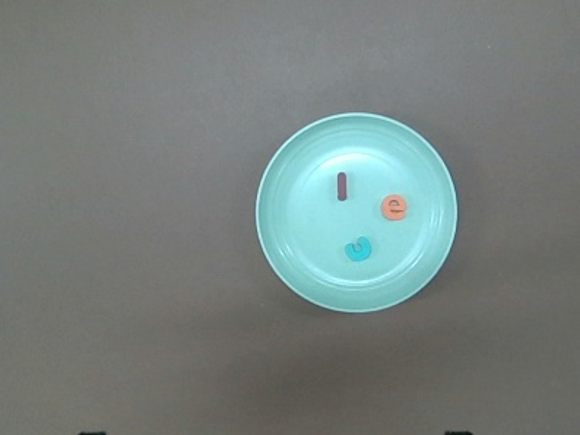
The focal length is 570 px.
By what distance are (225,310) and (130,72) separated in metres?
0.26

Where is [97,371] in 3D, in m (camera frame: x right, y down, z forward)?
(-0.208, 0.167, 0.616)

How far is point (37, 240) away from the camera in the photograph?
60.7cm

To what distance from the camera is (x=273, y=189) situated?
1.863 feet

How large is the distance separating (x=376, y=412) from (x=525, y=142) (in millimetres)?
322

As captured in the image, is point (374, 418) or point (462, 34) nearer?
point (462, 34)

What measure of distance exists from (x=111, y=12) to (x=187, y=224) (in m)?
0.23

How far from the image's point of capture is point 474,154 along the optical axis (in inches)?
22.26

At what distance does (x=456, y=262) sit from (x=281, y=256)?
18.1cm

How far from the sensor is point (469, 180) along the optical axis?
1.864ft

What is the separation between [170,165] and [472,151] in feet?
1.01

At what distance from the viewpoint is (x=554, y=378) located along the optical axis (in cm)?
58.1

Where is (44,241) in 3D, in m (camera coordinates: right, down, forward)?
(-0.259, 0.026, 0.607)

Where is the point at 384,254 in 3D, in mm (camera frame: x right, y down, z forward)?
(97, 38, 573)

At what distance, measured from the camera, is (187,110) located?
0.58 metres

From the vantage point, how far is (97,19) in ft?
1.90

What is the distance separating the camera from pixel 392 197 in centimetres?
56.6

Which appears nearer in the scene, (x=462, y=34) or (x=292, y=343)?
(x=462, y=34)

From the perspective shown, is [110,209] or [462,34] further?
[110,209]

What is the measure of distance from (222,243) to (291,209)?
3.20 inches

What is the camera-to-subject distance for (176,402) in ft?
2.01
